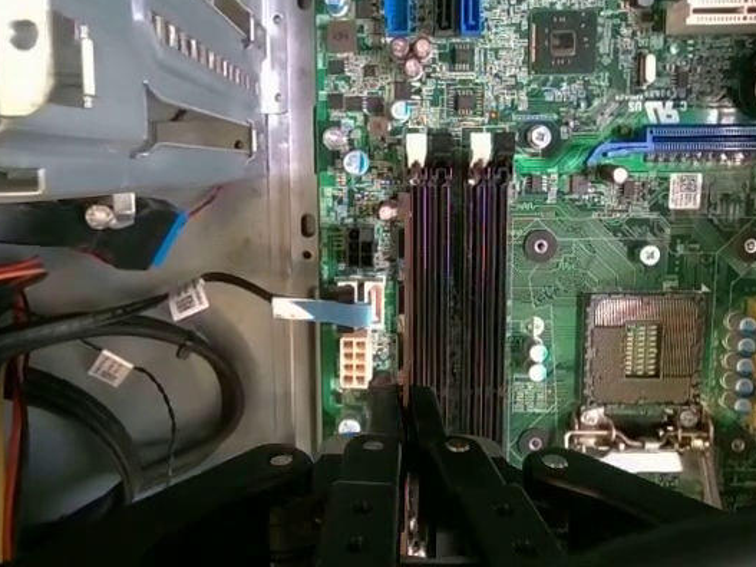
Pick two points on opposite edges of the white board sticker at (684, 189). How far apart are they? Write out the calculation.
True span: about 1.3 cm
Opposite edges: (684, 172), (684, 210)
Span in pixels = 210 - 172 = 38 px
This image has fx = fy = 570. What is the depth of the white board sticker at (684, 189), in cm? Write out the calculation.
Depth = focal length * true span / span in pixels = 570 * 1.3 / 38 = 19.5 cm
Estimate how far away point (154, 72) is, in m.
0.11
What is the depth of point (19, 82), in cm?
6.2
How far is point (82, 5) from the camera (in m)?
0.08
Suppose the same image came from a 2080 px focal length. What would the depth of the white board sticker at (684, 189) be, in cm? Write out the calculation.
Depth = focal length * true span / span in pixels = 2080 * 1.3 / 38 = 71.2 cm
